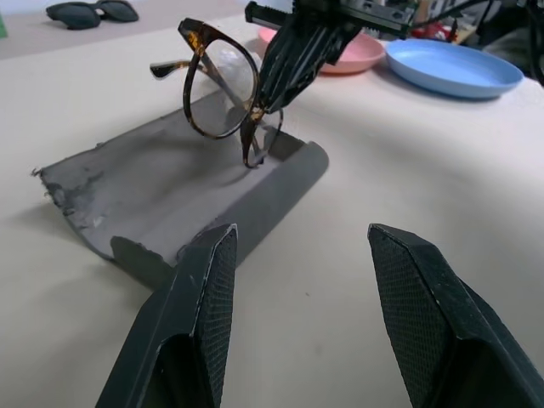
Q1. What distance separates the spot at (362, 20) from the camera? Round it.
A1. It's roughly 20 centimeters from the lens.

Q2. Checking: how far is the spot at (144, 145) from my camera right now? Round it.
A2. It's roughly 23 centimeters from the lens.

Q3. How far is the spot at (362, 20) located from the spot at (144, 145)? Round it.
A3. Around 16 centimeters, point to point.

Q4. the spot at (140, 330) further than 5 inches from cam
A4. no

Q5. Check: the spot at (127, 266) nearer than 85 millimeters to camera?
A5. no

